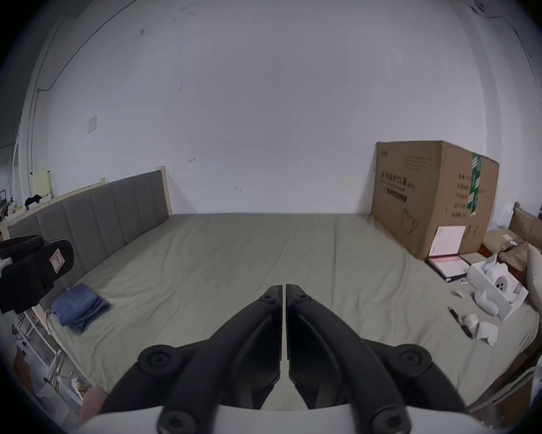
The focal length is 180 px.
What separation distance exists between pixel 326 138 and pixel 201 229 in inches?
36.73

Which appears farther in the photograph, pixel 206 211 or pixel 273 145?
pixel 206 211

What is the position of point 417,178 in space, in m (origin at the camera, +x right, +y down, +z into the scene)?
(0.640, -0.170, 0.592)

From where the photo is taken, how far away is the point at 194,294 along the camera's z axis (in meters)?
0.494

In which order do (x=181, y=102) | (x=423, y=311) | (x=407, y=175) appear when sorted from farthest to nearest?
(x=181, y=102) > (x=407, y=175) > (x=423, y=311)

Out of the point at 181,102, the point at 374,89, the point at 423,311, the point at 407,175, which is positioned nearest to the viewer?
the point at 423,311

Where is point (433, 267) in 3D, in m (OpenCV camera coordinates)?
(0.649, 0.208, 0.492)

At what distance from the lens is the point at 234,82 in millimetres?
923

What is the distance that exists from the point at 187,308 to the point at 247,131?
1009 mm

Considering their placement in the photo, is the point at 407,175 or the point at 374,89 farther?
the point at 374,89

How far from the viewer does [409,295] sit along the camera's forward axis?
0.405m

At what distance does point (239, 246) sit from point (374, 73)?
4.410 feet

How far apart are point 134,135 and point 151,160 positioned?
0.307 m

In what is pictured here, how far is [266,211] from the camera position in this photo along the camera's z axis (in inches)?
47.71

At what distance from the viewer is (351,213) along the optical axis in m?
1.131

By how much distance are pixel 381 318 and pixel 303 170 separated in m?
0.931

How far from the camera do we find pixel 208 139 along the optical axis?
1.081 m

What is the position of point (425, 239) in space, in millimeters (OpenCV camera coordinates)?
(632, 97, 543)

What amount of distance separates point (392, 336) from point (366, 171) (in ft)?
3.322

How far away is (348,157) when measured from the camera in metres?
1.027

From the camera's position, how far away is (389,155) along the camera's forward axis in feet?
2.697

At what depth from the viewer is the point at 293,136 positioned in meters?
1.023

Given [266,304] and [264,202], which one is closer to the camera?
[266,304]
